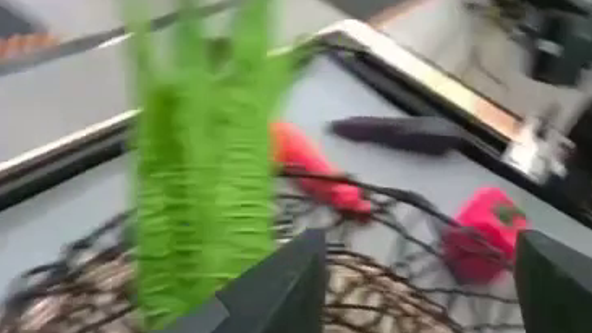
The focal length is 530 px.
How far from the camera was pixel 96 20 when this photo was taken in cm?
207.7

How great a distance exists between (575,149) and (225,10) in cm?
206.9

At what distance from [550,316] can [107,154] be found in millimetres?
421

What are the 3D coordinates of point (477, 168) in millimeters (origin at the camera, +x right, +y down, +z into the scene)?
(223, 3, 617)

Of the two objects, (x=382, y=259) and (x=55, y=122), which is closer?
(x=382, y=259)

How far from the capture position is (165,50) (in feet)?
0.945

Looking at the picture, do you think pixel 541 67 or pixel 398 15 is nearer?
pixel 541 67

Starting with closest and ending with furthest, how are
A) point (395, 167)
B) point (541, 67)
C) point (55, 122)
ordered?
point (541, 67) < point (395, 167) < point (55, 122)

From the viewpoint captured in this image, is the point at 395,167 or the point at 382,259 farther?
the point at 395,167

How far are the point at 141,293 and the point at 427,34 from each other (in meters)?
2.909

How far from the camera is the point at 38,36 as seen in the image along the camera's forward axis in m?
1.925

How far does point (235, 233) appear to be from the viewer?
0.262m

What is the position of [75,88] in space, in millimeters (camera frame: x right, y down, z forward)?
(-707, -257, 1824)

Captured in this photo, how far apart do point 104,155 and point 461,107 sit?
0.459 metres

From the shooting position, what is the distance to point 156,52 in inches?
11.35

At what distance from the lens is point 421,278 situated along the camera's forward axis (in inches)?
17.96

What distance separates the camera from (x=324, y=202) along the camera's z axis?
0.492m

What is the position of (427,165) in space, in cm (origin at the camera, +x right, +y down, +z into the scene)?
(15.3, -0.1, 59.1)

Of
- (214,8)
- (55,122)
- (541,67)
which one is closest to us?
(541,67)

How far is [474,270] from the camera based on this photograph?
0.458 metres

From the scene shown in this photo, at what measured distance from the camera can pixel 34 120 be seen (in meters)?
1.672

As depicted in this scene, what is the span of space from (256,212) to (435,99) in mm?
489

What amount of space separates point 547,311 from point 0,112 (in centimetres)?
181.0
